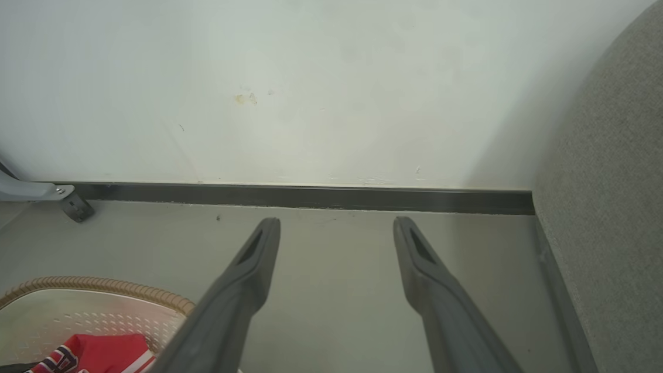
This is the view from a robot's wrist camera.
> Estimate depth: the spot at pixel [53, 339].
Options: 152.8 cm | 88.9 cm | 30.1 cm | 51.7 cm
30.1 cm
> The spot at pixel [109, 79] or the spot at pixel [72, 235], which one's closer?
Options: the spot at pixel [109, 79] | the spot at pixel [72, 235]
the spot at pixel [109, 79]
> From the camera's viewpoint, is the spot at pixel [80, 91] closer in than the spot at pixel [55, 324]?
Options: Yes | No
No
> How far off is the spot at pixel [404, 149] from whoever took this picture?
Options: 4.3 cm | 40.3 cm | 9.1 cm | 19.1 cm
40.3 cm
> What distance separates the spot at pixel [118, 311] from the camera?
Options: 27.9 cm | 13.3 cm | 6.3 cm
27.9 cm
